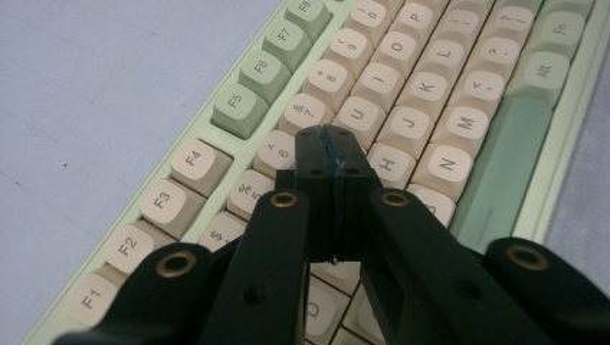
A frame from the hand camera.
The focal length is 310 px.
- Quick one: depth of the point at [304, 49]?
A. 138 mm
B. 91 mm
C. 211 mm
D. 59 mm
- A. 138 mm
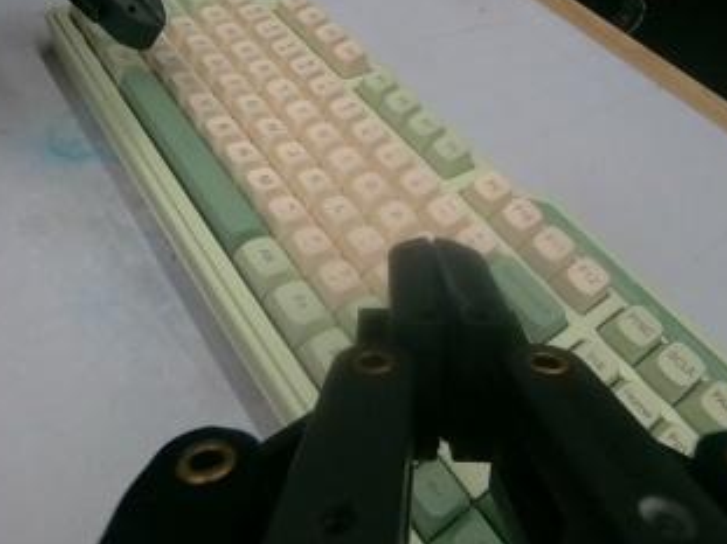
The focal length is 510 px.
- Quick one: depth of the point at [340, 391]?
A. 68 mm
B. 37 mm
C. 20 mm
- A. 68 mm
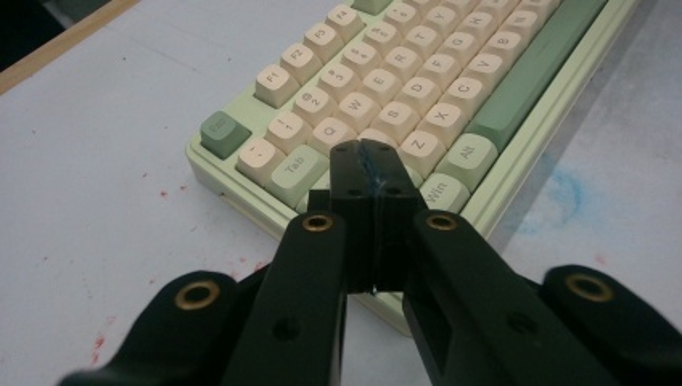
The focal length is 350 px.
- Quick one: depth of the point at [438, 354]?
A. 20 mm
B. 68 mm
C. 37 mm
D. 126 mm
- B. 68 mm
